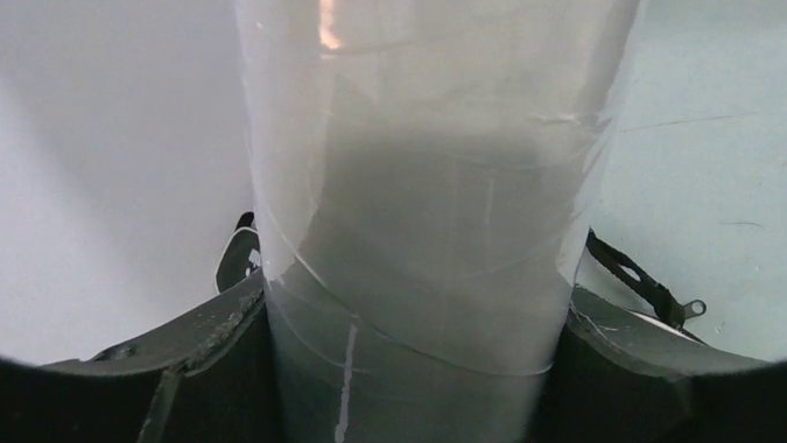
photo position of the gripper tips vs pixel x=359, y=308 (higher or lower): Higher
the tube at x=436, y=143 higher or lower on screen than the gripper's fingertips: Higher
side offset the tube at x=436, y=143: Right by 4 millimetres
